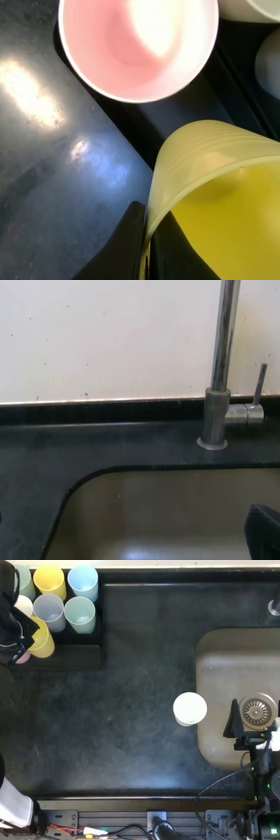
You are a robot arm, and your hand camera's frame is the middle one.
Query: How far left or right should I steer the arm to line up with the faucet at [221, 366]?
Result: 5.4 inches right
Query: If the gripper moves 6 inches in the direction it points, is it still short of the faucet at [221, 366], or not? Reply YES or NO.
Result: YES
